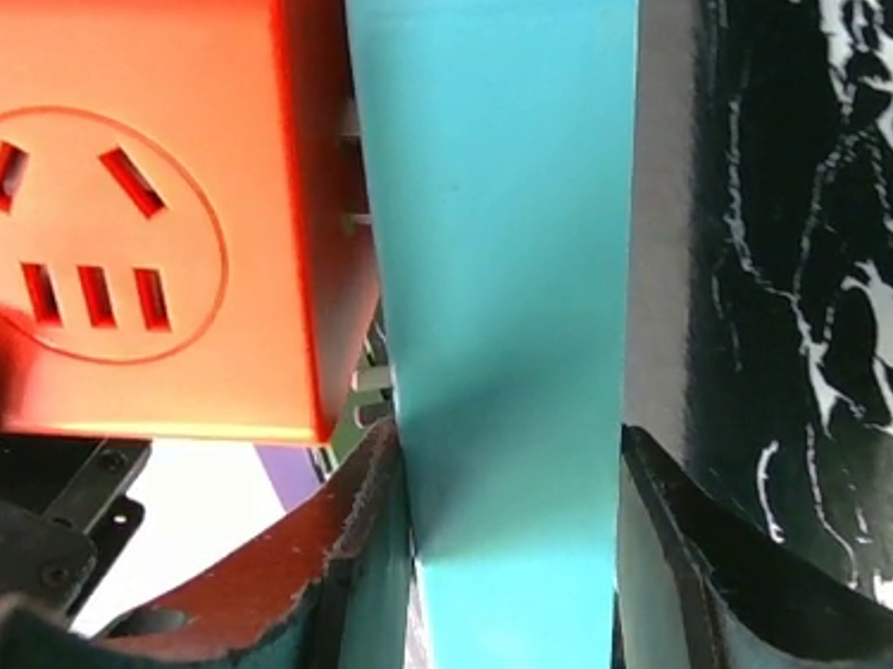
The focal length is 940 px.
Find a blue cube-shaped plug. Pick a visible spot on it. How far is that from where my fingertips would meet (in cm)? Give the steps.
Where the fingertips would meet: pixel (517, 441), depth: about 14.9 cm
Blue cube-shaped plug: pixel (496, 10), depth: about 9.4 cm
Forward = object depth - fingertip depth = 9.4 - 14.9 = -5.5 cm
Right of the fingertips: about -0.1 cm
Down from the fingertips: about -5.0 cm
Total distance = sqrt(forward^2 + right^2 + down^2) = sqrt((-5.5)^2 + (-0.1)^2 + (-5.0)^2) = 7.4 cm
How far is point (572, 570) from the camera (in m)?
0.143
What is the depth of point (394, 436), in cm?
13.4
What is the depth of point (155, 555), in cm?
91.2
